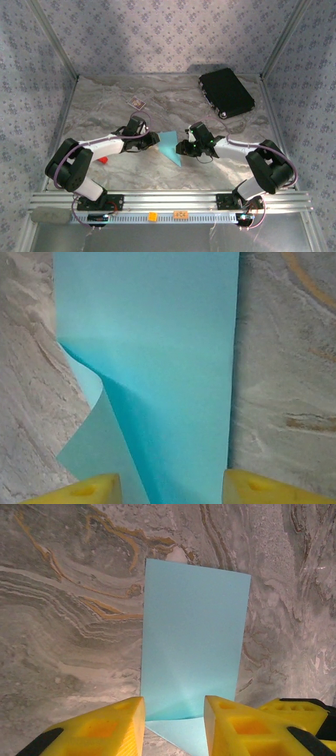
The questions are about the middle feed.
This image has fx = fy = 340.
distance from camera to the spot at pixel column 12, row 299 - 18.7 centimeters
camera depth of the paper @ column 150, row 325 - 12.5 centimeters
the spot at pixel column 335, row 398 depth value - 9.1 centimeters
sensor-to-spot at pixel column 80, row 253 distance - 14.2 centimeters
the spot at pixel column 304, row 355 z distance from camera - 9.3 centimeters
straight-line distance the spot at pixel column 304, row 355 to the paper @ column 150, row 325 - 5.6 centimeters
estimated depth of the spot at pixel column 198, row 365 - 11.5 centimeters
